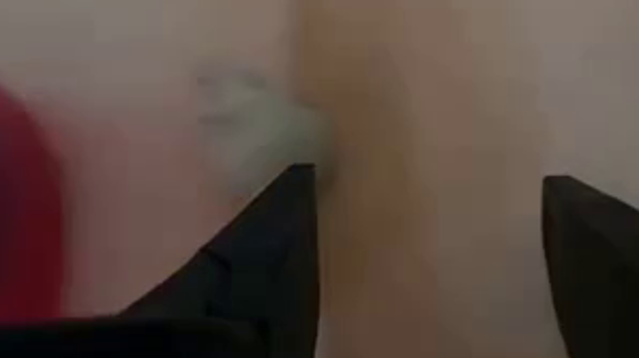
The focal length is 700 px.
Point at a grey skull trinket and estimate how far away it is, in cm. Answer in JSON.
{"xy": [254, 118], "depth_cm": 12.3}
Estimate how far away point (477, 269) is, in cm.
11.9
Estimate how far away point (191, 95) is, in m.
0.15
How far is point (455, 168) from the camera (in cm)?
12.7
